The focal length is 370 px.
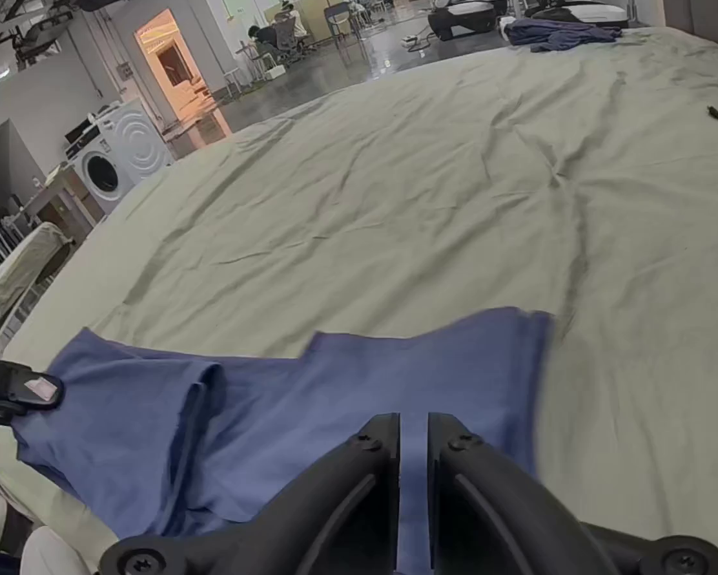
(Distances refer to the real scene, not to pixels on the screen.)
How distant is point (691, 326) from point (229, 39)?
7.734 meters

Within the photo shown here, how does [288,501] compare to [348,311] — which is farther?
[348,311]

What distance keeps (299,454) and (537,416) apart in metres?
0.151

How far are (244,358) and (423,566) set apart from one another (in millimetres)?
227

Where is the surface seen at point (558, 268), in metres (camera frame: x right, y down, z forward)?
(0.156, -0.014, 0.260)

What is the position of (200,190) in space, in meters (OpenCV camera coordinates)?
(-0.362, -0.212, 0.769)

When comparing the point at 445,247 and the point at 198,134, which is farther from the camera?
the point at 198,134

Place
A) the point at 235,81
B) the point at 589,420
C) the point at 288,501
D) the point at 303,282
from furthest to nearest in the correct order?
the point at 235,81 > the point at 303,282 > the point at 589,420 > the point at 288,501

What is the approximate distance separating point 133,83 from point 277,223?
8271mm

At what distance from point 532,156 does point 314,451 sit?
38.0 centimetres

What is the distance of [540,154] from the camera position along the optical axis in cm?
37.5

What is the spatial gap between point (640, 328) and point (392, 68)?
3630 millimetres

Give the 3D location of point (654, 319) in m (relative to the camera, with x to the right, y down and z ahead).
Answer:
(0.199, 0.025, 0.195)

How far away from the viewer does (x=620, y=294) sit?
0.220 metres

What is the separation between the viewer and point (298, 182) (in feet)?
1.859

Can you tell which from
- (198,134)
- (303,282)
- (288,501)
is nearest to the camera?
(288,501)

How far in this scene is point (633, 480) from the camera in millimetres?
142

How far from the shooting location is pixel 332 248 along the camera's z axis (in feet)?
1.299

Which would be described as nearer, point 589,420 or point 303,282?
point 589,420

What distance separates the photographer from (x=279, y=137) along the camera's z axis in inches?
32.39

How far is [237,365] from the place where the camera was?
30.5 centimetres

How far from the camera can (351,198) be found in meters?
0.461

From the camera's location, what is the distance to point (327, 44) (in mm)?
5958
